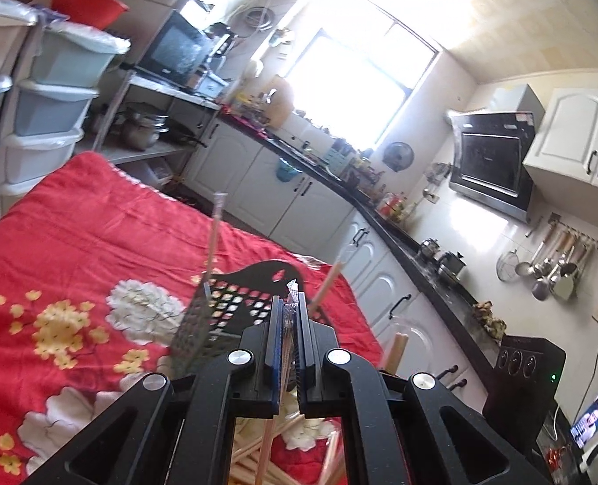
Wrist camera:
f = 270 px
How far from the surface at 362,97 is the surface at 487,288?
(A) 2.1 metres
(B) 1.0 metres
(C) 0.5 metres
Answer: A
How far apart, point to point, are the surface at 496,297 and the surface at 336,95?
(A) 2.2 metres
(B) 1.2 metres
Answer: A
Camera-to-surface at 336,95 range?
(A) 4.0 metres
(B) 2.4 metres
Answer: B
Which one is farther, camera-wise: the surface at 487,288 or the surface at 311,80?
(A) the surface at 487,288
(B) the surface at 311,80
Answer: B
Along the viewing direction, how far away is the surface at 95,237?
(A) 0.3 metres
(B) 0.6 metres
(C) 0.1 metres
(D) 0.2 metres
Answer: A
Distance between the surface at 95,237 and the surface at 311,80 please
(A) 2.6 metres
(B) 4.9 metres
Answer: A
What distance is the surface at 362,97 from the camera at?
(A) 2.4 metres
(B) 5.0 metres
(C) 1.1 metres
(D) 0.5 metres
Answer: A
